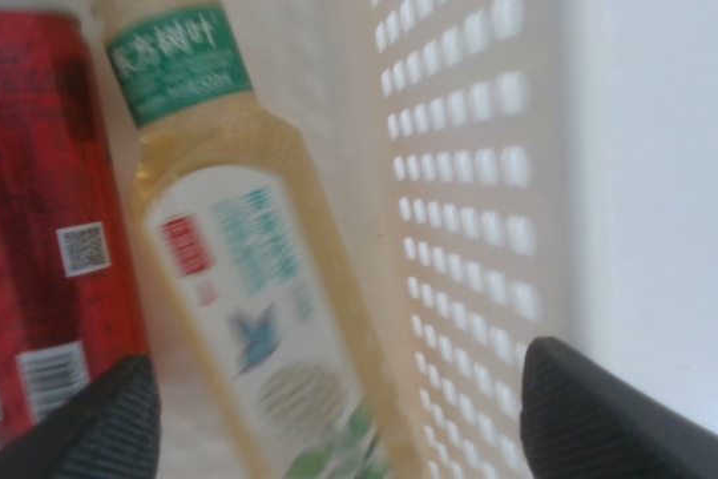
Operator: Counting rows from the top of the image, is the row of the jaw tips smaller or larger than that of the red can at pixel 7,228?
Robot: Larger
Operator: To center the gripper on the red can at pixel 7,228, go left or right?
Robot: Left
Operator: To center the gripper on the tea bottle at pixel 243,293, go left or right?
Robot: Left
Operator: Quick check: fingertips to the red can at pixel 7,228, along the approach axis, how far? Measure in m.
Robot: 0.069 m
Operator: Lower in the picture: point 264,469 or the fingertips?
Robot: Point 264,469
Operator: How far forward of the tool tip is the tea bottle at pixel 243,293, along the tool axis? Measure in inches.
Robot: 2.3 in
